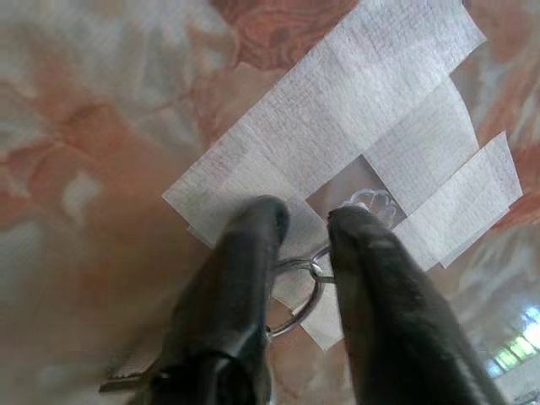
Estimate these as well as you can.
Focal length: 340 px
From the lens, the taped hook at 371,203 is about 11.7 centimetres away.
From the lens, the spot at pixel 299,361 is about 14.5 centimetres away.
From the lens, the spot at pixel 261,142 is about 9.6 centimetres away.
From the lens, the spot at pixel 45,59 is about 7.2 centimetres away.
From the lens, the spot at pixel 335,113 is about 9.8 centimetres away.
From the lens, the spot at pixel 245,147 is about 9.6 centimetres away.
